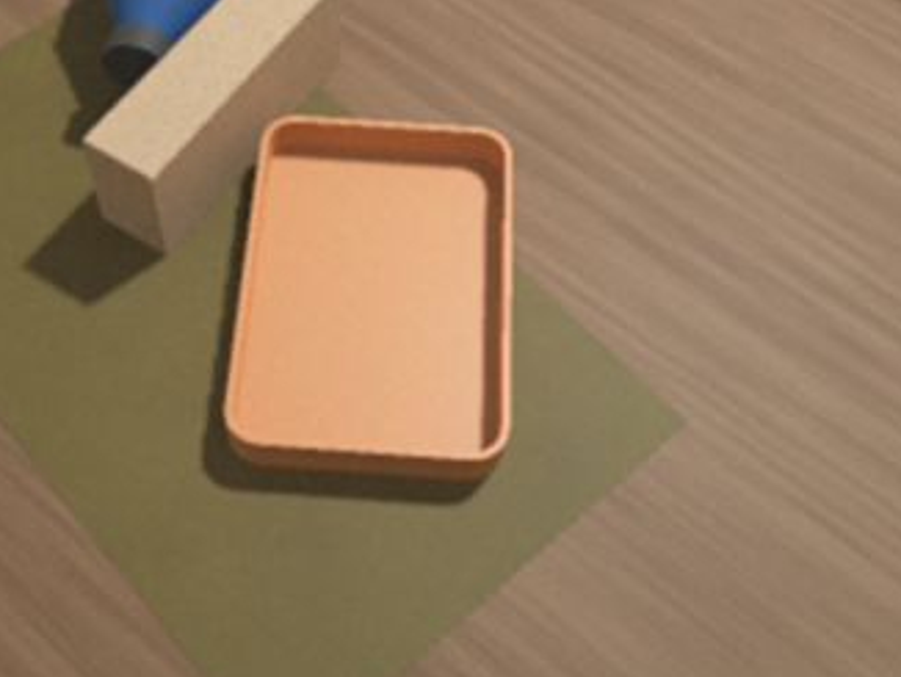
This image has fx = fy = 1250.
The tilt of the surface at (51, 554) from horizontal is 0°.
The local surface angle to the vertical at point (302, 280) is 90°.
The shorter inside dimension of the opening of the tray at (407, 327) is 4.1 inches.
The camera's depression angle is 60°.
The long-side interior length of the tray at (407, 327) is 6.0 inches.
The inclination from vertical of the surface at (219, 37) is 90°.
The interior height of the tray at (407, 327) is 0.7 inches.
